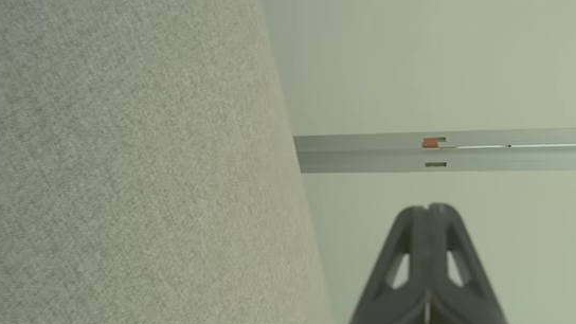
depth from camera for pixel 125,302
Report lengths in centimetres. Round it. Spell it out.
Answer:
Twenty-five centimetres.
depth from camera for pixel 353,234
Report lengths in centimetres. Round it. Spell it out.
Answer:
Ninety-one centimetres.
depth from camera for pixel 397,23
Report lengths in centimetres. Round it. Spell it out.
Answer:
Seventy-one centimetres.
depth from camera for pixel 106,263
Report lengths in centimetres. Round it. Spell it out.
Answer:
Twenty-four centimetres.
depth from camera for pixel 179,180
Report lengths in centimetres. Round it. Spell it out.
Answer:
Twenty-nine centimetres.
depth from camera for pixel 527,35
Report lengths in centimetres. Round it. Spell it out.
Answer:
Sixty-six centimetres.
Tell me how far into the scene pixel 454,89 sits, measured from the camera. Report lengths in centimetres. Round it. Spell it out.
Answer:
Seventy-three centimetres.
